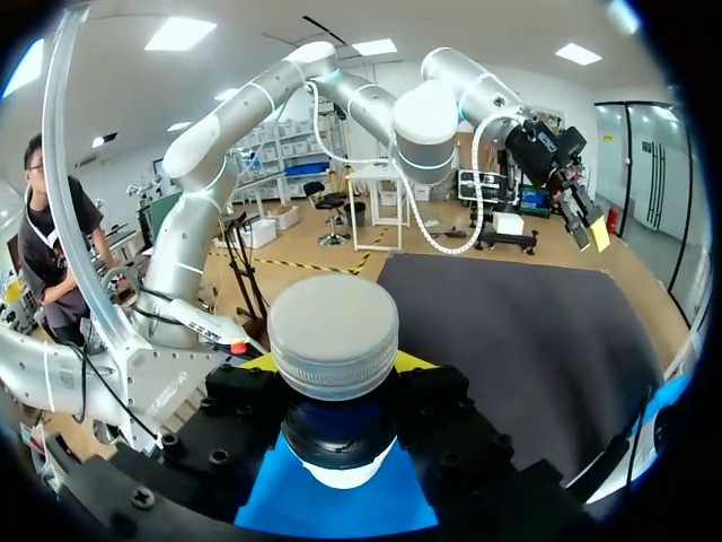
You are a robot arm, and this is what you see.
If you stretched a string from point <368, 239> straight to point <316, 304>, how long would it be? Roughly is fine. Don't use digits. Answer: Two hundred forty-five centimetres
Estimate the camera's range to the ribbed grey cap at <333, 337>. Roughly is fine. Don't use digits. Answer: Seven centimetres
does the camera sit more than 100 centimetres from point <461, 223>
Reply YES or NO. Answer: YES
Under 170 centimetres from the camera, point <360, 153>? Reply YES or NO. Answer: NO
is point <316, 304> nearer to camera compared to point <456, 113>
Reply YES or NO. Answer: YES
